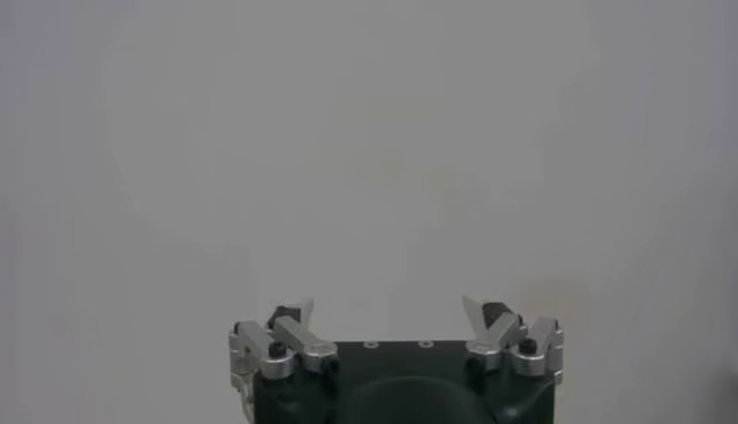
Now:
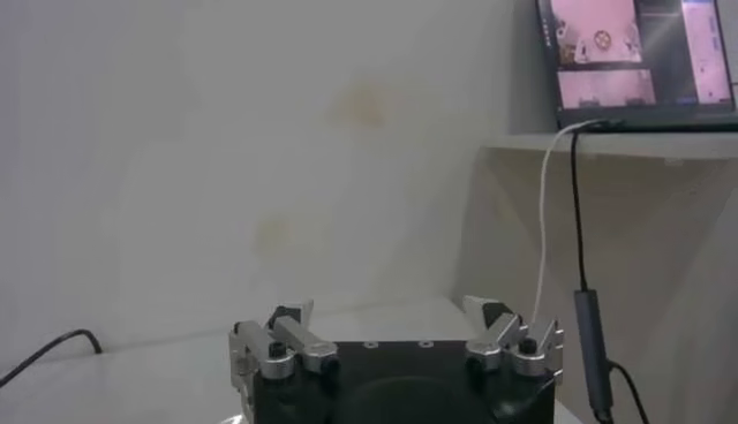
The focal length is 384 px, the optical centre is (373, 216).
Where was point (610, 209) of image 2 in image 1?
out of view
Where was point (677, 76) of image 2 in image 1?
out of view
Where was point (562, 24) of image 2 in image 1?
out of view
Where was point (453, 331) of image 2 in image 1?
out of view
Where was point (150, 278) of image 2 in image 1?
out of view
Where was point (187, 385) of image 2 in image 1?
out of view
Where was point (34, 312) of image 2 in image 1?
out of view
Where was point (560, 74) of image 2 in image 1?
out of view
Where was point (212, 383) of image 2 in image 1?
out of view
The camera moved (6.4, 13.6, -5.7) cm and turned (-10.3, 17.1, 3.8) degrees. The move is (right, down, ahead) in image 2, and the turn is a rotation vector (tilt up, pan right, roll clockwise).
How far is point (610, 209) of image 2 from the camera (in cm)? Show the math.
Same point in image 1: out of view, so can't triangulate
Estimated depth ~ 72.2 cm
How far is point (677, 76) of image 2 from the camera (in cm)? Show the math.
Same point in image 1: out of view, so can't triangulate
Estimated depth ~ 65.2 cm
